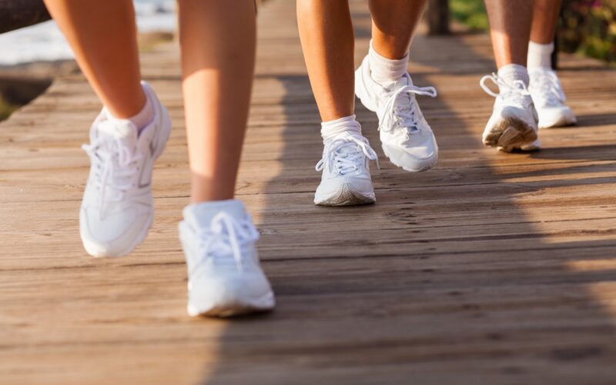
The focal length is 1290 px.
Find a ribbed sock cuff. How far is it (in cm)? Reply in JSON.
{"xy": [386, 67], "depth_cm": 214.0}
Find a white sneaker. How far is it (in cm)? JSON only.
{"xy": [121, 181], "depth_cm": 163.0}
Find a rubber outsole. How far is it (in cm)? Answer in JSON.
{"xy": [236, 307], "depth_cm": 150.9}
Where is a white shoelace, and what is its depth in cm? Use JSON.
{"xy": [112, 168], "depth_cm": 162.1}
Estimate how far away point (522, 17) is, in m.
2.293
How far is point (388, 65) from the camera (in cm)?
213.9
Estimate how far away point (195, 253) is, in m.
1.539
